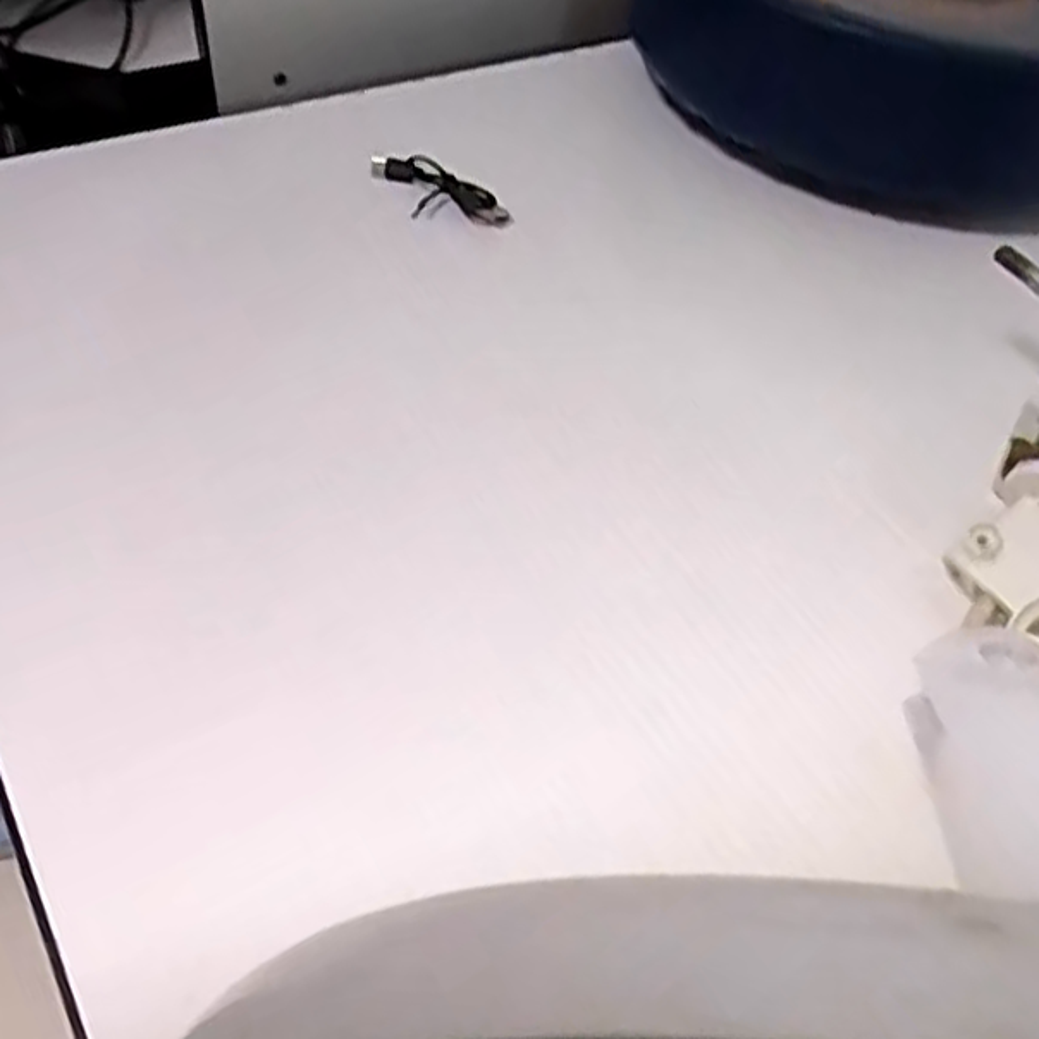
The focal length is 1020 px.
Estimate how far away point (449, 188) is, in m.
0.466
